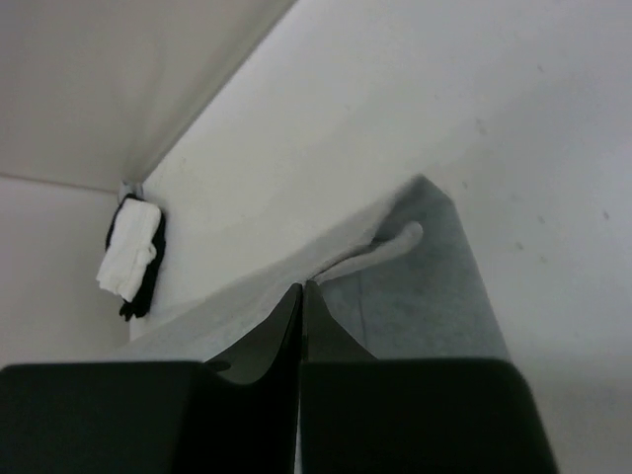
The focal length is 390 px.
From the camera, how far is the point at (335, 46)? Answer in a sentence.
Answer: The range from the camera to the point at (335, 46) is 0.373 m.
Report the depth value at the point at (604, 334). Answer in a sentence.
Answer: The point at (604, 334) appears at a camera distance of 0.196 m.
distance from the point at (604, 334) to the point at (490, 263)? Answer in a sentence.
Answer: distance from the point at (604, 334) to the point at (490, 263) is roughly 0.070 m
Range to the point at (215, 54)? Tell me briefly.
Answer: The point at (215, 54) sits 0.530 m from the camera.
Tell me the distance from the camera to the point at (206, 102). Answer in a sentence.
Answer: The estimated depth of the point at (206, 102) from the camera is 0.586 m.
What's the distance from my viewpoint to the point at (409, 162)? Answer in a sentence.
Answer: Seen from the camera, the point at (409, 162) lies at a depth of 0.297 m.
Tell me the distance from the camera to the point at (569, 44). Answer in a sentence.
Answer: From the viewpoint of this photo, the point at (569, 44) is 0.219 m away.
